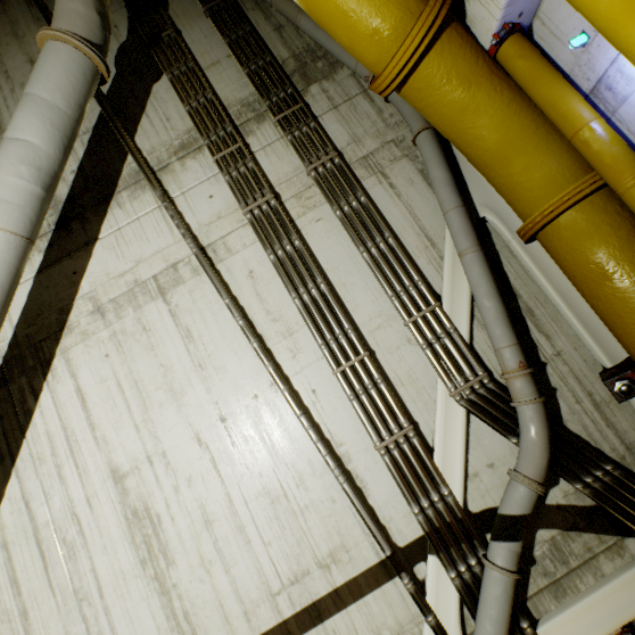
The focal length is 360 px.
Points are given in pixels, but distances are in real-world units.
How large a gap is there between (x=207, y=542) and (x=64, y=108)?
454cm

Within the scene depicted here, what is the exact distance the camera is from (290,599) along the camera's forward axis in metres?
3.58

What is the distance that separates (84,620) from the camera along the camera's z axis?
381cm

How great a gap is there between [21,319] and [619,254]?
635 cm

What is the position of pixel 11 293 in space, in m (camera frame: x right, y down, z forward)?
(-2.87, -0.24, 3.57)

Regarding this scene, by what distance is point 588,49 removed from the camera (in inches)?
108

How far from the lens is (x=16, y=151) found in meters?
3.47

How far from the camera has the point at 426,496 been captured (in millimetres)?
3452

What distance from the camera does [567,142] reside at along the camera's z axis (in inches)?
122

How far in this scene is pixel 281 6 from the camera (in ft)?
14.7

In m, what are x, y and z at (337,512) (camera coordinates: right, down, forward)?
(0.21, 1.92, 3.66)

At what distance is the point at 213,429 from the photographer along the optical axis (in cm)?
400

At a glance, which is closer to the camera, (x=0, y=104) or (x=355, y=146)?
(x=355, y=146)

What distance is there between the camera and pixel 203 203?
457 cm

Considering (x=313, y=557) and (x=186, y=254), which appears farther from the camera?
(x=186, y=254)

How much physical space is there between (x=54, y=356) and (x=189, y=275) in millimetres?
1821

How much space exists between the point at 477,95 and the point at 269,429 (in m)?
3.79

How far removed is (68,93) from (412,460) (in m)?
4.95

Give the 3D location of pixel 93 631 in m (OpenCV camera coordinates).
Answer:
(-2.18, 3.06, 3.78)

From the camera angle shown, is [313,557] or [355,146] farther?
[355,146]

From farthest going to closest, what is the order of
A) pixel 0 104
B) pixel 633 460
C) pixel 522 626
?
pixel 0 104
pixel 633 460
pixel 522 626

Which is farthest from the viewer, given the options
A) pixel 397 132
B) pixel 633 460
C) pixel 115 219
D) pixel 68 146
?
pixel 115 219

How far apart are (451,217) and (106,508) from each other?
15.5ft
